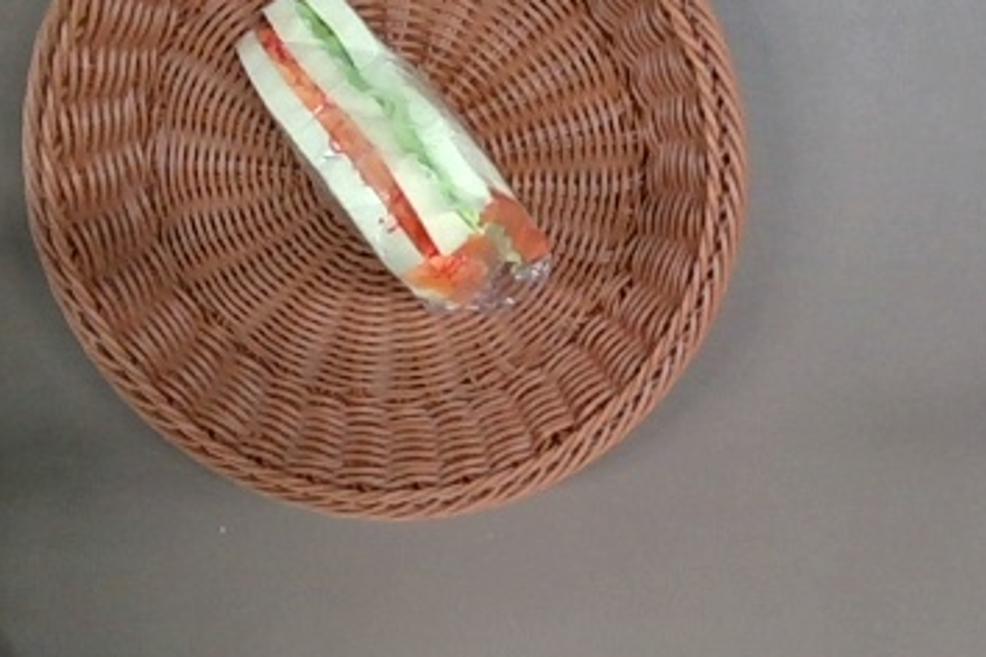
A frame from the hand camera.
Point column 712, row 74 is 5 cm above the work surface.
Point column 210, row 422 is 5 cm above the work surface.
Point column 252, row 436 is 4 cm above the work surface.
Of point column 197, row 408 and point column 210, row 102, point column 210, row 102 is lower.
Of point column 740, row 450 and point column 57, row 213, point column 57, row 213 is higher.
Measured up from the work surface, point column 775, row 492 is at 0 cm.
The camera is 49 cm above the work surface.
